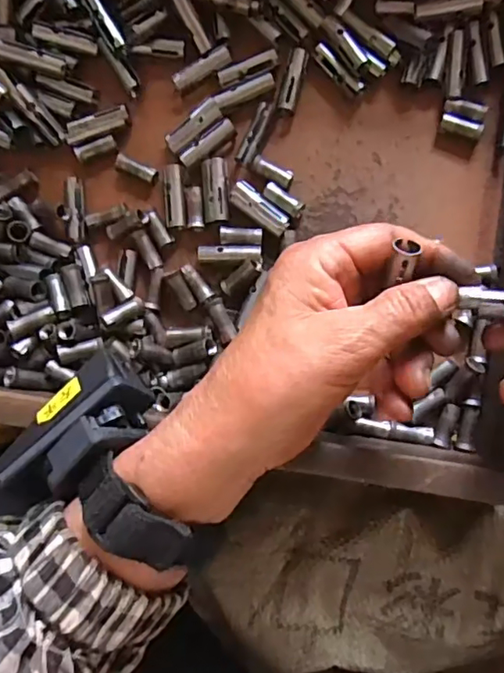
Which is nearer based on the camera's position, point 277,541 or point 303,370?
point 303,370

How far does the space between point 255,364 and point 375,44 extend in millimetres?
217

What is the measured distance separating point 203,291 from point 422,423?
0.478ft

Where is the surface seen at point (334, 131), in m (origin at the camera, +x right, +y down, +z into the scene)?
(0.050, -0.122, 0.334)

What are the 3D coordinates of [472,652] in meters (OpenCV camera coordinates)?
(0.125, 0.179, 0.318)

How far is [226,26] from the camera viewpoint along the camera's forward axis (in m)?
0.333

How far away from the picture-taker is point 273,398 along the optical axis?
0.208m

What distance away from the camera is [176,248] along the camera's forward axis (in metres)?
0.336

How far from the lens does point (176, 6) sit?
32.6 centimetres

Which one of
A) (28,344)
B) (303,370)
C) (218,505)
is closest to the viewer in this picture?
(303,370)

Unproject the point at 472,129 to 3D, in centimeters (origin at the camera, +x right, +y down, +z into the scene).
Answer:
(12.7, -11.9, 31.8)

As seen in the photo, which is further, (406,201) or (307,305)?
(406,201)

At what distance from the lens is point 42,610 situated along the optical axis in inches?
8.62

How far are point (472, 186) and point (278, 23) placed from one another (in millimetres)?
149

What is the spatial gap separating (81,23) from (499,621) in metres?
0.414

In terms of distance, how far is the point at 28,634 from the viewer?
0.217 meters

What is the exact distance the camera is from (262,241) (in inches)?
12.84

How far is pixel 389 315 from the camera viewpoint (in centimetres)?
21.5

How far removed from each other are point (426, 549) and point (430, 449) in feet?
0.189

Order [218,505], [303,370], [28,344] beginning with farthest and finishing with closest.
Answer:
[28,344] > [218,505] > [303,370]

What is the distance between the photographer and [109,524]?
0.722 feet

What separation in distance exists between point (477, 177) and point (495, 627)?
0.825 ft

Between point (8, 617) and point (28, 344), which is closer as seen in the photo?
point (8, 617)
